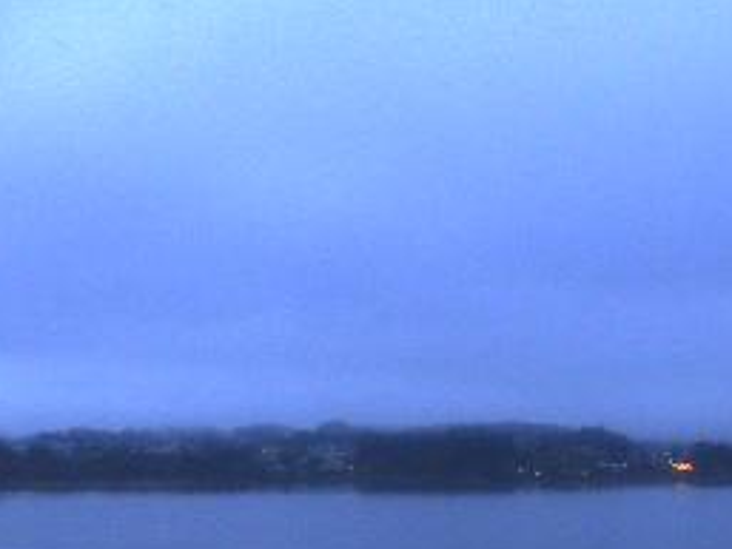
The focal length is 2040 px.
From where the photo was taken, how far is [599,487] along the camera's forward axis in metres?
40.7

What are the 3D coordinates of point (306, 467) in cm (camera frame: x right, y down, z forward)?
(-107, 347, 3639)

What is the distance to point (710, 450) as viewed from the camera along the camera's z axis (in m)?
43.3

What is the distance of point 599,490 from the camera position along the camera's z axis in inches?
1628

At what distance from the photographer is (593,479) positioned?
1566 inches

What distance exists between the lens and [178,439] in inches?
1467

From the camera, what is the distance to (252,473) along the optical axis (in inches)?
1417

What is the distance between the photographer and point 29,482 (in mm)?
34531

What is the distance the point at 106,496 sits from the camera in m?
36.1

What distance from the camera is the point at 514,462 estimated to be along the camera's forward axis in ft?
121
